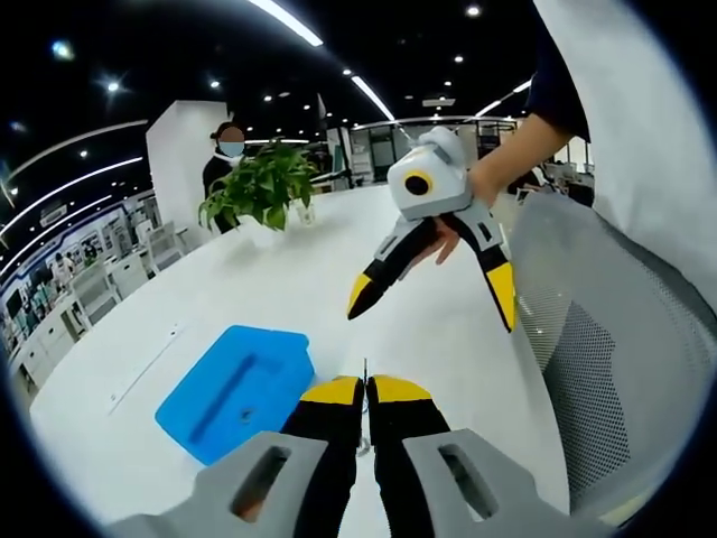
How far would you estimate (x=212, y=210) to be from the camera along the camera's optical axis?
571 mm

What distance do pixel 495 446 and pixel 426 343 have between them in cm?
15.2

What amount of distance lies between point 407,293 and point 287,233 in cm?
61.6

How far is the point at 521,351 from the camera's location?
0.216 metres

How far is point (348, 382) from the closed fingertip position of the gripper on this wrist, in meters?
0.019

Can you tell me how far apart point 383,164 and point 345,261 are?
5.340m

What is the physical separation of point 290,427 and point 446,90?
5.858m

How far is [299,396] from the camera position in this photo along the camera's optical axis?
0.215 meters

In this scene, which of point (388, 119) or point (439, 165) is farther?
point (388, 119)

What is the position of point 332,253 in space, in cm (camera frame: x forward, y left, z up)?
(58.0, 7.7, 3.9)

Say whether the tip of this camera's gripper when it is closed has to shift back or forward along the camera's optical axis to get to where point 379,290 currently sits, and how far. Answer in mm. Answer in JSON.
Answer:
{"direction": "forward", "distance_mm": 130}

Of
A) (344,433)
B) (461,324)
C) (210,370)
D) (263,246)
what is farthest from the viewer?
(263,246)

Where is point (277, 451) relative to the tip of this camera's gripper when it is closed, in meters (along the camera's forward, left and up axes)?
(-0.067, 0.028, 0.008)

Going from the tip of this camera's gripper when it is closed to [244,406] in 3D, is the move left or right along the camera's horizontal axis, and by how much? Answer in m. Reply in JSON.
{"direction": "left", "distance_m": 0.134}

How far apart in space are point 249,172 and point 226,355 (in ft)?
1.840

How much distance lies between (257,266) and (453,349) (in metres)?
0.529

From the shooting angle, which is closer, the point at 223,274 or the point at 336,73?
the point at 223,274

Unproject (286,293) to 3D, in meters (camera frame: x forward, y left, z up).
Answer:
(0.434, 0.147, -0.045)

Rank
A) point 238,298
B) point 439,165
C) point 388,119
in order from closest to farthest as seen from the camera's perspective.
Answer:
point 439,165 → point 238,298 → point 388,119

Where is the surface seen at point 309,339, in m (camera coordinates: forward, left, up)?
(0.307, 0.073, -0.095)

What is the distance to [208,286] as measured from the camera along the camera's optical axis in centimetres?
52.7

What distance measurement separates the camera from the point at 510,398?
0.170 m

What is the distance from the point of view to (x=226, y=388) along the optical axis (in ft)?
0.740

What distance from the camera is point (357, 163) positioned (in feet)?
17.298

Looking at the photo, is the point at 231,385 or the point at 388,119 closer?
the point at 231,385

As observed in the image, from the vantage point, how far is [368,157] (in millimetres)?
5205

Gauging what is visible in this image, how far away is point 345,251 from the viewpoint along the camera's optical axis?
0.578 metres
